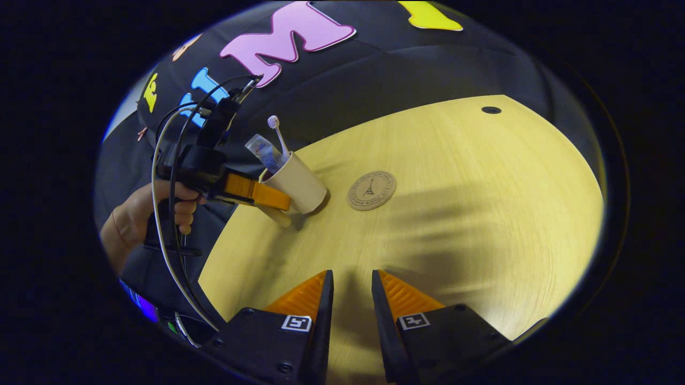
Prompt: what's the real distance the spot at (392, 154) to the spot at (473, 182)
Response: About 7.0 inches apart.

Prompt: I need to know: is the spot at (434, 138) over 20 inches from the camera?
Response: no

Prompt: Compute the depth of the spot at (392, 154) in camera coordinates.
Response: Roughly 12.8 inches from the viewpoint.

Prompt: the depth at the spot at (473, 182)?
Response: That's 7.2 inches.

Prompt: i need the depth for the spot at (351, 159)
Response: Looks like 15.5 inches.

